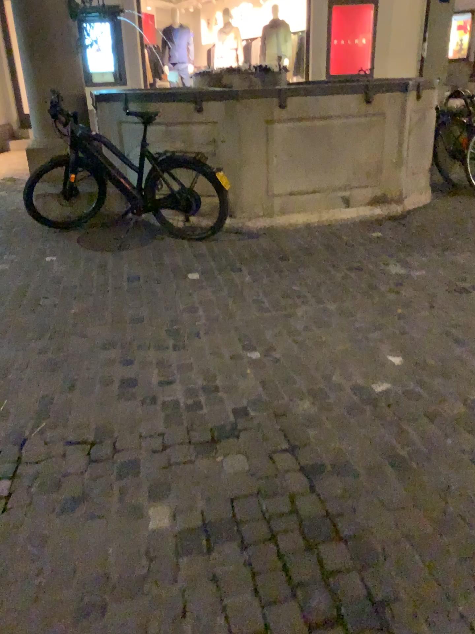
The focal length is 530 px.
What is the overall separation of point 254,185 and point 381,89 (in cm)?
130

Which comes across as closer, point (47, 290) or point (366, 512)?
point (366, 512)

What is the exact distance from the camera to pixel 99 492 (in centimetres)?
177

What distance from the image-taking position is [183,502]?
171 centimetres

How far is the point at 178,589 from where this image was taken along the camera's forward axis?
141cm

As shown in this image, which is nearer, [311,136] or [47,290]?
[47,290]

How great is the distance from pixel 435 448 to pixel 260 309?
4.66 feet

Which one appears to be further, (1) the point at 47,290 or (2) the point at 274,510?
(1) the point at 47,290

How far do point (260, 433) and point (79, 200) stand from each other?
3.38 meters

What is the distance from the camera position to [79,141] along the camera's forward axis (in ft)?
13.4

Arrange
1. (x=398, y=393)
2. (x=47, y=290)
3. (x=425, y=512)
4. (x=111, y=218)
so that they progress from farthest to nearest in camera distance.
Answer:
(x=111, y=218) > (x=47, y=290) > (x=398, y=393) > (x=425, y=512)

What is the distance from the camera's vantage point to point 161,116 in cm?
428

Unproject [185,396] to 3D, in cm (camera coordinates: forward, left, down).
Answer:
(231, 22, 38)

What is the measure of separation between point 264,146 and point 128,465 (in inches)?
119

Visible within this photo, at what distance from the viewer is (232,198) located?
14.1ft

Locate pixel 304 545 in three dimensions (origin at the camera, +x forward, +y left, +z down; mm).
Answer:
(1531, -198, 684)

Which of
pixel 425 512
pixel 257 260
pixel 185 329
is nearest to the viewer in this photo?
pixel 425 512

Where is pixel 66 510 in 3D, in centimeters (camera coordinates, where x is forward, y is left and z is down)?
(170, 55, 65)

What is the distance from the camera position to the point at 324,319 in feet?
9.82

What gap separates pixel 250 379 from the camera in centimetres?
243

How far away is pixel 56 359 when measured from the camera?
2646 millimetres

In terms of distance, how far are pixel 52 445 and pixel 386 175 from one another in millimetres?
3647

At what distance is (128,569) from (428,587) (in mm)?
817
